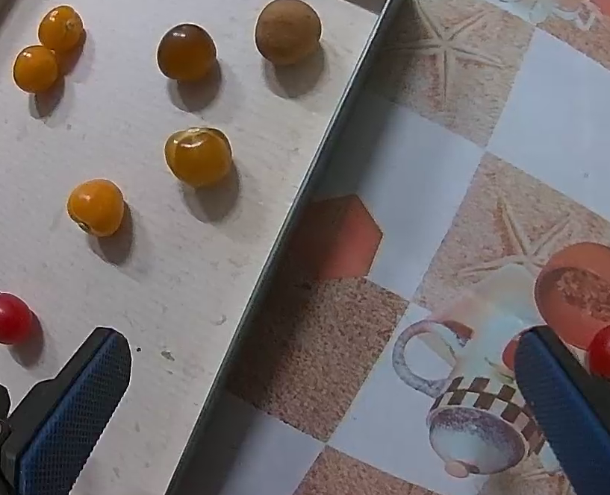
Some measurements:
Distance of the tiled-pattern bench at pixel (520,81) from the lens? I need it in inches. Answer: Estimated at 6.4 in.
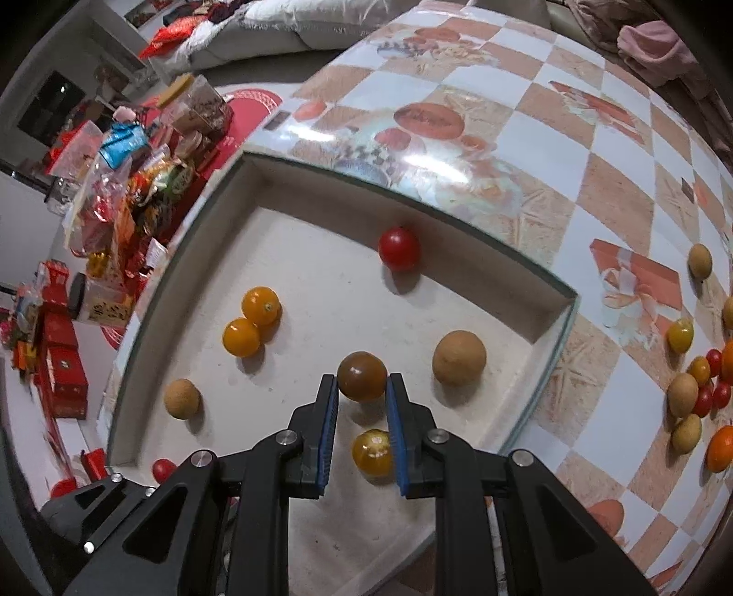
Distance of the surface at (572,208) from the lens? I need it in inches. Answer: Estimated at 5.0 in.
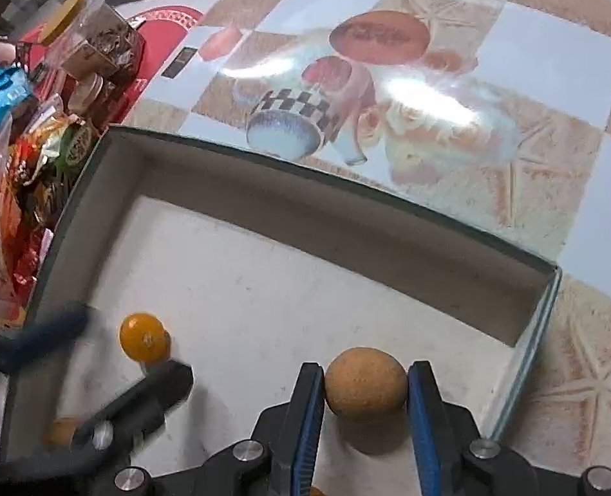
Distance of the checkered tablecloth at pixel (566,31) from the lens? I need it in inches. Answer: Estimated at 5.5 in.
